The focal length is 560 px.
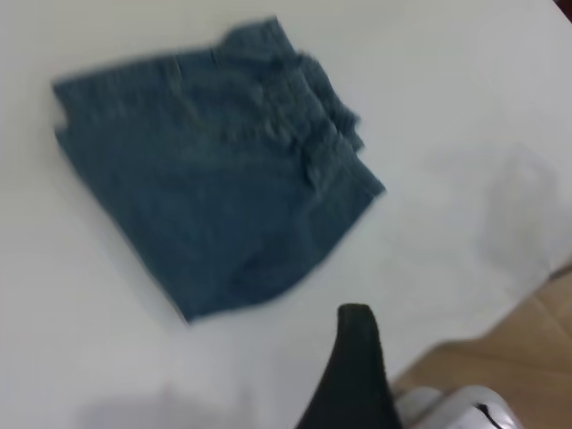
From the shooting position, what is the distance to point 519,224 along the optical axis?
67.5cm

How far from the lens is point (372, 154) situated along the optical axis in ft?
2.09

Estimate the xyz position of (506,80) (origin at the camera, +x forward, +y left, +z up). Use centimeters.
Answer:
(71.6, -28.2, 17.1)

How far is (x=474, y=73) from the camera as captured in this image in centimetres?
70.4

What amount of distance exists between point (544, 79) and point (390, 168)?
0.27 m

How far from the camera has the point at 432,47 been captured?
693mm

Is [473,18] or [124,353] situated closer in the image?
[124,353]

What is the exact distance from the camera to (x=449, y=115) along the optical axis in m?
0.68

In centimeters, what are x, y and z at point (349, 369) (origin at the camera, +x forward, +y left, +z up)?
(9.7, -1.1, -2.7)

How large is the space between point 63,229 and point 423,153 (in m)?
0.40

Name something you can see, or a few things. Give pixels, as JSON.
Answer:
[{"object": "pants", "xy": [214, 168]}]

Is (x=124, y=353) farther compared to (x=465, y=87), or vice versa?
(x=465, y=87)

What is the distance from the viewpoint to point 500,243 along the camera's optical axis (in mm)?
661

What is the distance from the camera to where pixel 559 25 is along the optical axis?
2.526 ft

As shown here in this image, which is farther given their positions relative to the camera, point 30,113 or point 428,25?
point 428,25

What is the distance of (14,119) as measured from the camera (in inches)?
19.65

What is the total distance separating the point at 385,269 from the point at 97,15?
0.39 m

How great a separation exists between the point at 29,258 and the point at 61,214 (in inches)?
1.78
